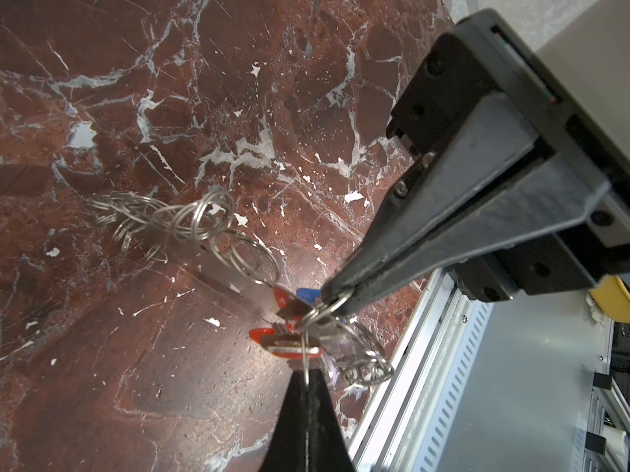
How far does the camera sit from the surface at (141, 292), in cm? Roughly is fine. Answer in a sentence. The surface at (141, 292) sits about 19 cm away.
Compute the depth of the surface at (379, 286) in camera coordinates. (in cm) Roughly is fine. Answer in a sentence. It's roughly 8 cm from the lens.
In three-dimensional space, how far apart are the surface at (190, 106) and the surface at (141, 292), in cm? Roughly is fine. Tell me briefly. Around 15 cm, point to point.
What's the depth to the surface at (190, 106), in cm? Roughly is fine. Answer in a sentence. It's about 22 cm away.
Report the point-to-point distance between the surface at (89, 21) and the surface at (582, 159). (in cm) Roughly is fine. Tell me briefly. Straight line: 30 cm.
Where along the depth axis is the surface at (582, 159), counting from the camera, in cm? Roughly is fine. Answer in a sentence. I'd estimate 9 cm.
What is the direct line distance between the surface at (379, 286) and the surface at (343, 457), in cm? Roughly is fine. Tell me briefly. About 4 cm, straight-line.
